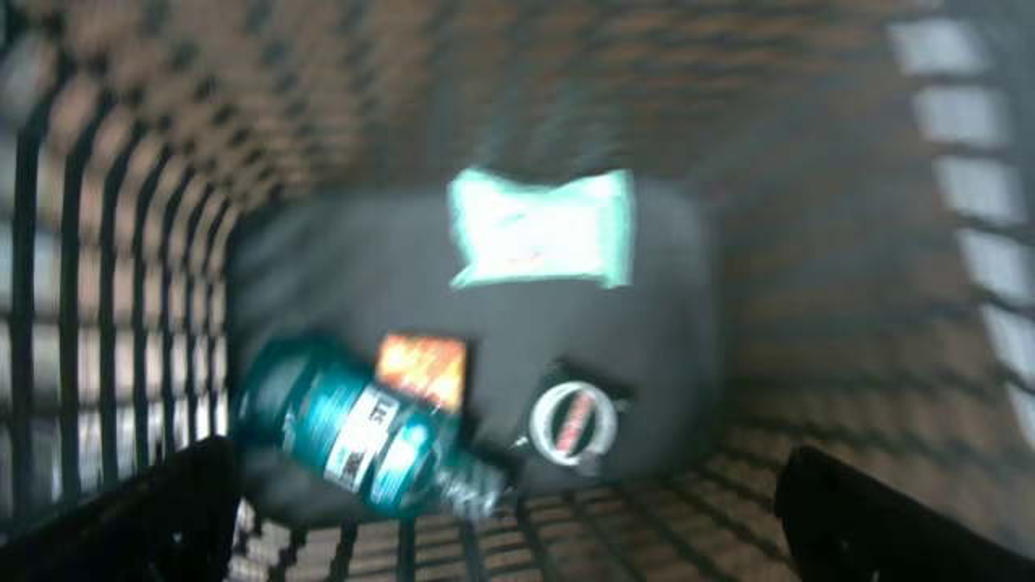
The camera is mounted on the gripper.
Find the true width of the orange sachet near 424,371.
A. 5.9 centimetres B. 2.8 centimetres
A. 5.9 centimetres
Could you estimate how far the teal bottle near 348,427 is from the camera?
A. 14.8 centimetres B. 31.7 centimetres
B. 31.7 centimetres
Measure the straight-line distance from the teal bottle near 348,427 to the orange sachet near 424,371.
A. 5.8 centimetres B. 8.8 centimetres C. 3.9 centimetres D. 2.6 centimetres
A. 5.8 centimetres
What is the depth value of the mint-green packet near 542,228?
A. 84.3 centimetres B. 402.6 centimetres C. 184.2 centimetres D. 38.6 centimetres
D. 38.6 centimetres
